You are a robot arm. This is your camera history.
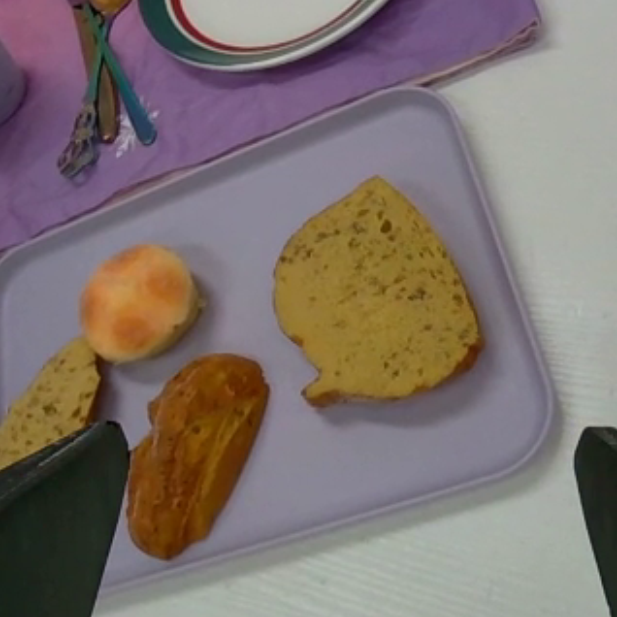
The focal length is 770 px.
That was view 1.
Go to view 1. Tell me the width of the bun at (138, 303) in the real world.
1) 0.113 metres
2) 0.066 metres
2
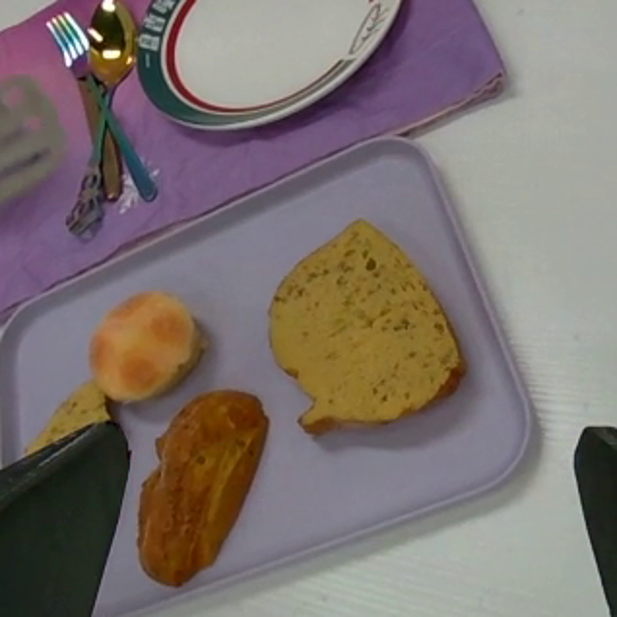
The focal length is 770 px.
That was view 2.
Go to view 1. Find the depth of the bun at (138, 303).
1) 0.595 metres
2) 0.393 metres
2
